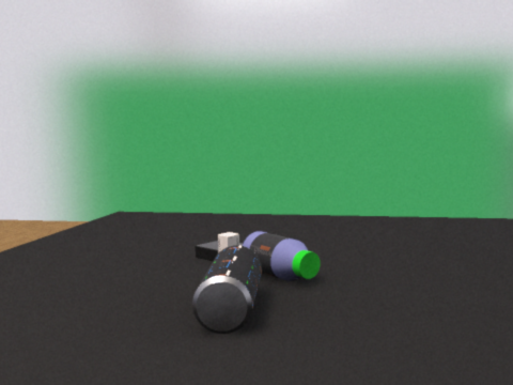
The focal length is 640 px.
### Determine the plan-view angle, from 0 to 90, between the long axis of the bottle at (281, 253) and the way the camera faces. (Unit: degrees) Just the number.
35

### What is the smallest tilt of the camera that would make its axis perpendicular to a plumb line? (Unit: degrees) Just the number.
8

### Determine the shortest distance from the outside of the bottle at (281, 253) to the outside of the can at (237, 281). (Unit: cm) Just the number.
3.3

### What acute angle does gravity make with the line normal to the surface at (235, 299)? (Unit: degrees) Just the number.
90

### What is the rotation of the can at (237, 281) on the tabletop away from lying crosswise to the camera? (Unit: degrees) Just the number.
86

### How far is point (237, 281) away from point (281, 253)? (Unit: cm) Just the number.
16.2

